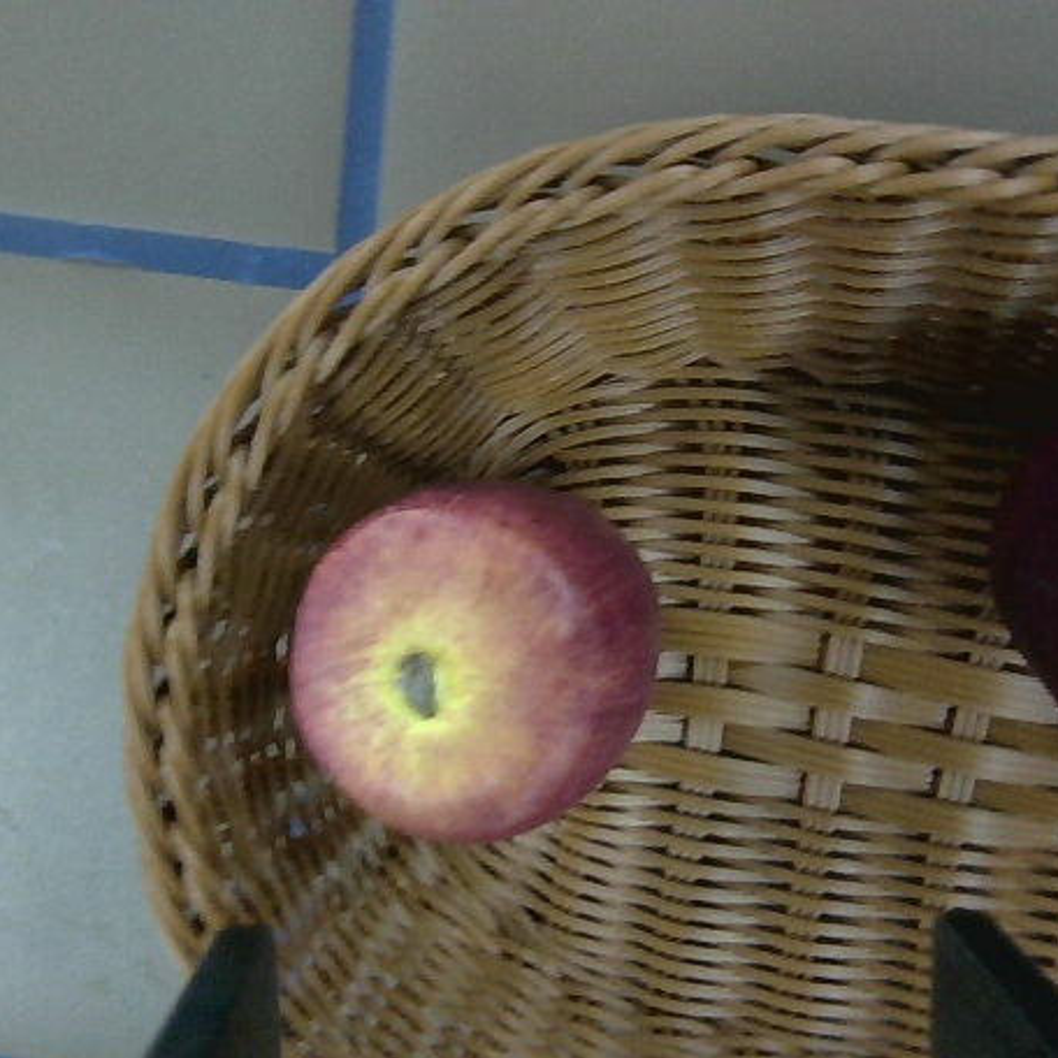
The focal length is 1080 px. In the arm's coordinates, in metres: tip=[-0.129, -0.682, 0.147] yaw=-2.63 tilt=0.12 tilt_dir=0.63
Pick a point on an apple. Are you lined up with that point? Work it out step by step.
Apple: at (474, 667)
Spot straight below the gripper: (621, 740)
Offset right in the picture: about -0.025 m
Offset up in the picture: about 0.033 m
Picture right, in the arm's axes = (cos(yaw), sin(yaw)) = (cos(-2.63), sin(-2.63)) = (-0.872, -0.490)
Picture up, in the arm's axes = (-sin(yaw), cos(yaw)) = (0.490, -0.872)
Move = offset right * picture right + offset up * picture up = -0.025 * (-0.872, -0.490) + 0.033 * (0.490, -0.872) = (0.038, -0.017) m
New position = tip + move = (-0.129, -0.682) + (0.038, -0.017) = (-0.091, -0.699) m
Distance to move = sqrt(0.038^2 + (-0.017)^2) = 0.042 m
Lined up (within 0.02 m)? 0.042 >= 0.02, so no
